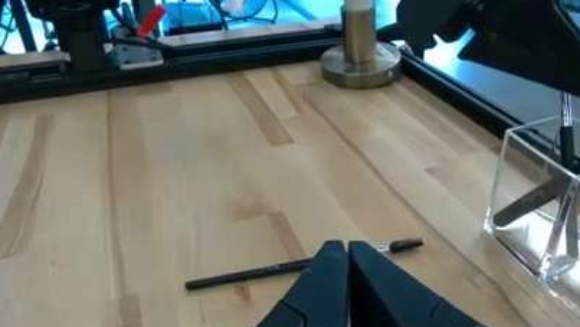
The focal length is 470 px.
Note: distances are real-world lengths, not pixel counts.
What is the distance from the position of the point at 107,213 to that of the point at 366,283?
313 mm

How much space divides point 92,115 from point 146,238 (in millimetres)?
225

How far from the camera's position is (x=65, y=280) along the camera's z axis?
0.299 metres

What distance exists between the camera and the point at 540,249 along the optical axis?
30.7 cm

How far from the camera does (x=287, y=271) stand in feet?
0.981

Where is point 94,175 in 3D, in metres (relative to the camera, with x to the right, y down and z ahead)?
(-0.166, 0.010, 0.405)

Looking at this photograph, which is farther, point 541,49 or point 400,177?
point 400,177

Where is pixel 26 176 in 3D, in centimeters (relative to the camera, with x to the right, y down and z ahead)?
(-22.4, 1.1, 40.6)

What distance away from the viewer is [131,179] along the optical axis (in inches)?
15.63

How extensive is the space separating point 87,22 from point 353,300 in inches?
21.17

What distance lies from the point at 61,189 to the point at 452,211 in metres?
0.312

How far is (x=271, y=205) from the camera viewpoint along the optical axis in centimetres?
36.1

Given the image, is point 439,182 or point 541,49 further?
point 439,182

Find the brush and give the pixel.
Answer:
(300,264)

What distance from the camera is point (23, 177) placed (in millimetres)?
404

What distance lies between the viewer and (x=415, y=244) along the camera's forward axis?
12.36 inches

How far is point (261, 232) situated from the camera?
1.093 feet

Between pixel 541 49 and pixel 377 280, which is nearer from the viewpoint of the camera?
pixel 377 280
